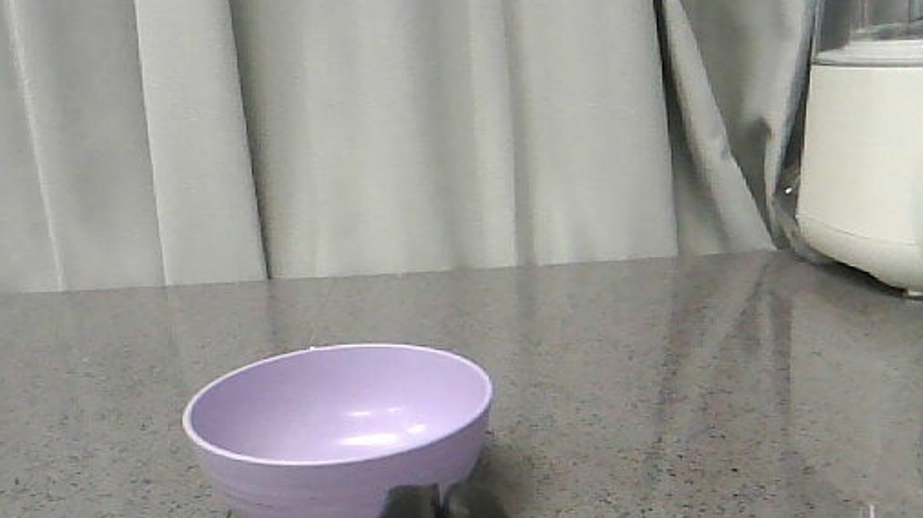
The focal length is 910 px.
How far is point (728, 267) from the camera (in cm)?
79.1
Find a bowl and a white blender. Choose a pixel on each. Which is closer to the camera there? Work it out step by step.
Bowl: at (309, 435), depth ≈ 44.4 cm
White blender: at (912, 197), depth ≈ 63.2 cm
Comparison: 44.4 < 63.2
Closer to the camera: bowl
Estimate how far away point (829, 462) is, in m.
0.441
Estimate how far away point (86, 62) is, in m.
0.797
